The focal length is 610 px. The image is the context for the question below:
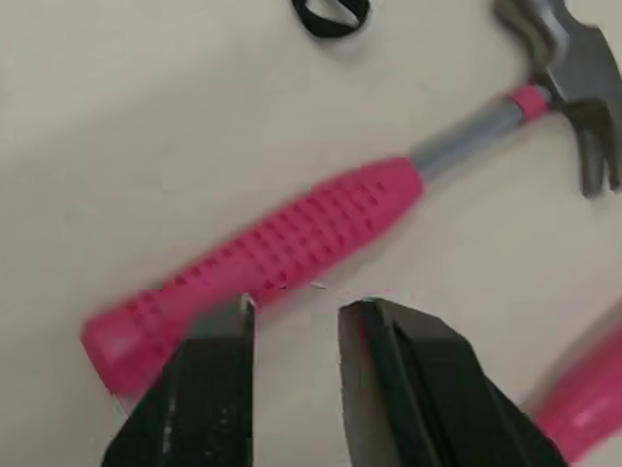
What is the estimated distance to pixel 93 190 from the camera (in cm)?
16.1

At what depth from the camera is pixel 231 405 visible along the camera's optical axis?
2.58 inches

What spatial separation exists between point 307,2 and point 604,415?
0.14 meters

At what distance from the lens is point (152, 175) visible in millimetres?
166

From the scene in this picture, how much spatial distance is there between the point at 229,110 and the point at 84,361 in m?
0.08

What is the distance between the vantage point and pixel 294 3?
0.611ft

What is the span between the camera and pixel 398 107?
0.620ft

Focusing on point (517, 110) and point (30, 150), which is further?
point (517, 110)

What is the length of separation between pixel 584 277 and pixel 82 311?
0.493 ft

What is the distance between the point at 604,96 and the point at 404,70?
0.06 metres

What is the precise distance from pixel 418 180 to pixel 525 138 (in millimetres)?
48

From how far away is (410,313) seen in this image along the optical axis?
0.272 feet

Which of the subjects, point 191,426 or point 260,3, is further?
point 260,3

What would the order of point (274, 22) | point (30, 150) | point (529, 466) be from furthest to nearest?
point (274, 22), point (30, 150), point (529, 466)

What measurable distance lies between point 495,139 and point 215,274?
98mm

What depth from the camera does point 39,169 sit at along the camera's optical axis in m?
0.16

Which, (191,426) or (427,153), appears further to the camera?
(427,153)

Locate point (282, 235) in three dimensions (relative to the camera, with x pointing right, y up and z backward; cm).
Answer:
(-0.8, -0.1, -15.7)

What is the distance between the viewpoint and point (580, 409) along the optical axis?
16.7 centimetres

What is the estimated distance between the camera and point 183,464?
0.195 feet

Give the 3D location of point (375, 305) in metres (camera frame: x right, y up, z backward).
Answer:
(0.009, -0.010, -0.084)

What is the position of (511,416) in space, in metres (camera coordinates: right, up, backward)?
(0.022, -0.020, -0.066)

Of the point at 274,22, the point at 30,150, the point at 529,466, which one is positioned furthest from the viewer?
the point at 274,22
